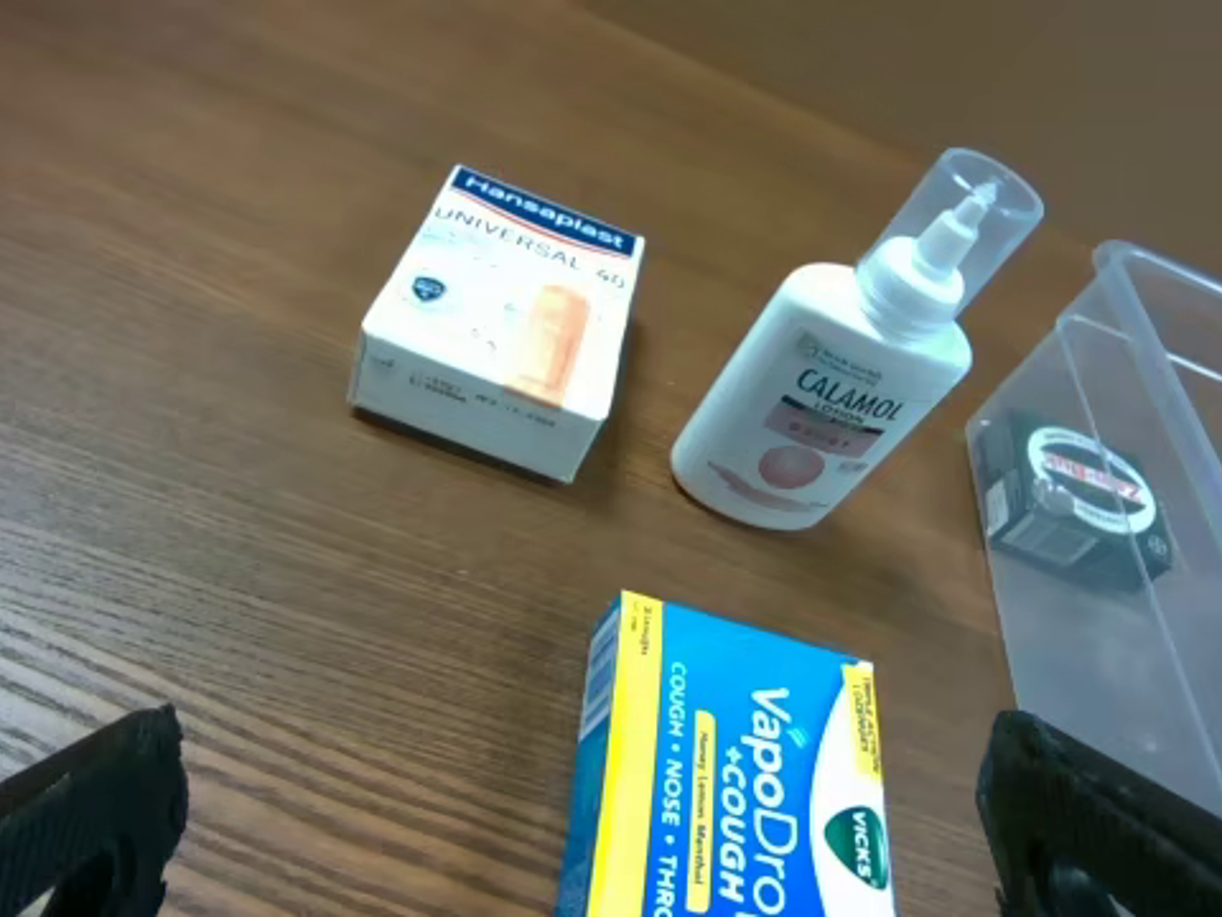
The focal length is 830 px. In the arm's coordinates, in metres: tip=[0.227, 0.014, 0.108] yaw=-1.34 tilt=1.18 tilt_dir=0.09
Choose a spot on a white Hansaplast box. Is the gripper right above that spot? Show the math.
White Hansaplast box: at (492, 332)
Spot straight below the gripper: below the picture
Error right in the picture ≈ -0.002 m
Error up in the picture ≈ 0.165 m
Picture right, in the arm's axes = (cos(yaw), sin(yaw)) = (cos(-1.34), sin(-1.34)) = (0.229, -0.973)
Picture up, in the arm's axes = (-sin(yaw), cos(yaw)) = (0.973, 0.229)
Move = error right × picture right + error up × picture up = -0.002 × (0.229, -0.973) + 0.165 × (0.973, 0.229) = (0.160, 0.040) m
New position = tip + move = (0.227, 0.014) + (0.160, 0.040) = (0.387, 0.054) m
Length of the move = √(0.160² + 0.040²) = 0.165 m
Lined up (within 0.02 m)? 0.165 ≥ 0.02, so no
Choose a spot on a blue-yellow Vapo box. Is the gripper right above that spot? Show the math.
Blue-yellow Vapo box: at (729, 788)
Spot straight below the gripper: below the picture
Error right in the picture ≈ 0.071 m
Error up in the picture ≈ 0.034 m
Picture right, in the arm's axes = (cos(yaw), sin(yaw)) = (cos(-1.34), sin(-1.34)) = (0.229, -0.973)
Picture up, in the arm's axes = (-sin(yaw), cos(yaw)) = (0.973, 0.229)
Move = error right × picture right + error up × picture up = 0.071 × (0.229, -0.973) + 0.034 × (0.973, 0.229) = (0.049, -0.061) m
New position = tip + move = (0.227, 0.014) + (0.049, -0.061) = (0.276, -0.047) m
Length of the move = √(0.049² + (-0.061)²) = 0.078 m
Lined up (within 0.02 m)? 0.078 ≥ 0.02, so no
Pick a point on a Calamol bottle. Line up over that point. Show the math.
Calamol bottle: at (849, 360)
Spot straight below the gripper: below the picture
Error right in the picture ≈ 0.094 m
Error up in the picture ≈ 0.141 m
Picture right, in the arm's axes = (cos(yaw), sin(yaw)) = (cos(-1.34), sin(-1.34)) = (0.229, -0.973)
Picture up, in the arm's axes = (-sin(yaw), cos(yaw)) = (0.973, 0.229)
Move = error right × picture right + error up × picture up = 0.094 × (0.229, -0.973) + 0.141 × (0.973, 0.229) = (0.159, -0.059) m
New position = tip + move = (0.227, 0.014) + (0.159, -0.059) = (0.386, -0.045) m
Length of the move = √(0.159² + (-0.059)²) = 0.170 m
Lined up already (within 0.02 m)? 0.170 ≥ 0.02, so no
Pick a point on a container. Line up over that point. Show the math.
Container: at (1205, 658)
Spot straight below the gripper: below the picture
Error right in the picture ≈ 0.194 m
Error up in the picture ≈ 0.068 m
Picture right, in the arm's axes = (cos(yaw), sin(yaw)) = (cos(-1.34), sin(-1.34)) = (0.229, -0.973)
Picture up, in the arm's axes = (-sin(yaw), cos(yaw)) = (0.973, 0.229)
Move = error right × picture right + error up × picture up = 0.194 × (0.229, -0.973) + 0.068 × (0.973, 0.229) = (0.111, -0.173) m
New position = tip + move = (0.227, 0.014) + (0.111, -0.173) = (0.338, -0.159) m
Length of the move = √(0.111² + (-0.173)²) = 0.206 m
Lined up already (within 0.02 m)? 0.206 ≥ 0.02, so no
